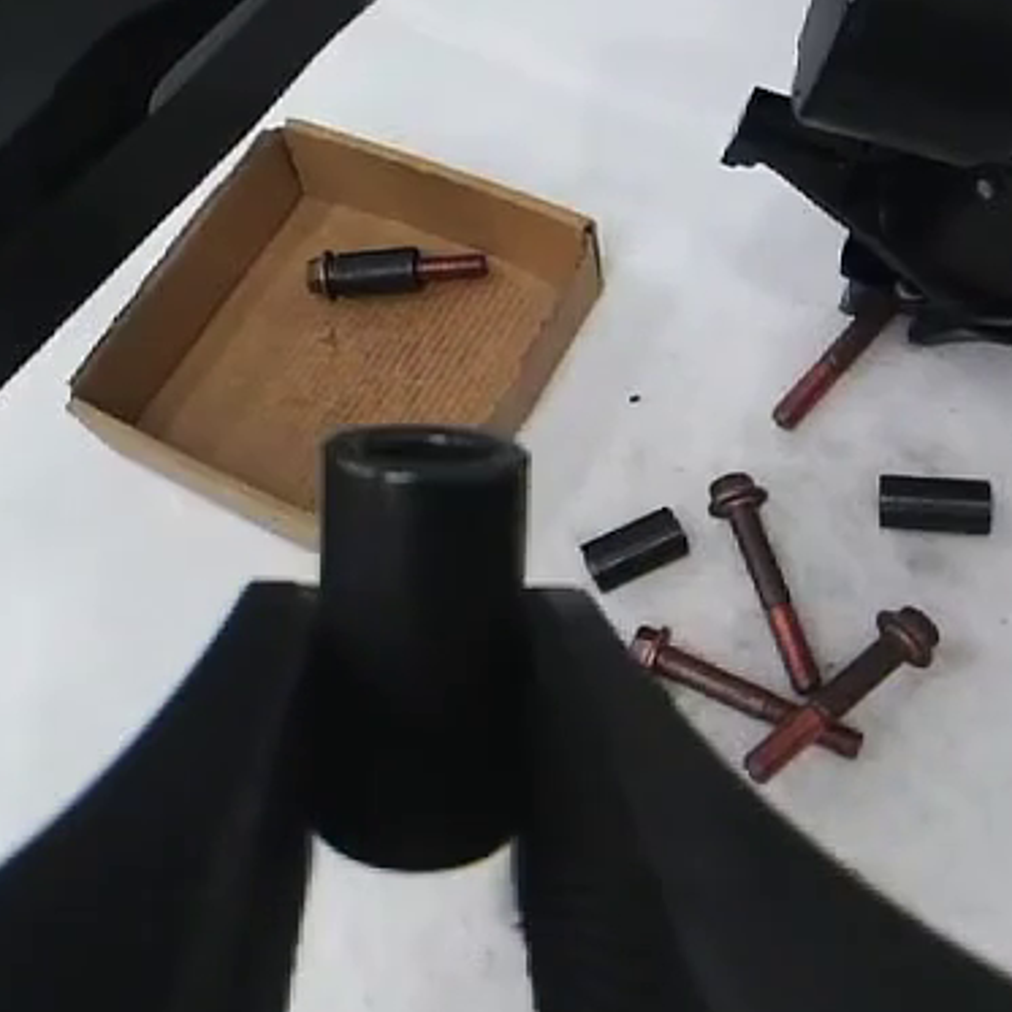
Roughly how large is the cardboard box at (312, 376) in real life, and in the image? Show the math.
Real size ≈ 15.5 cm
Edges: (235, 509), (437, 165)
Apparent size = √((437 − 235)² + (509 − 165)²) = 399 px
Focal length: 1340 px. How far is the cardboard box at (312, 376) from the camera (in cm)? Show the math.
Distance = focal length × real size ÷ apparent size = 1340 × 15.5 ÷ 399 = 52.1 cm
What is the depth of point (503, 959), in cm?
40.4
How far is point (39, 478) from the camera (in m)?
0.554
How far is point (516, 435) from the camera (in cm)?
49.5
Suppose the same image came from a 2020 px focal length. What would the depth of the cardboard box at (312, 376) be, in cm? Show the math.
Distance = focal length × real size ÷ apparent size = 2020 × 15.5 ÷ 399 = 78.5 cm
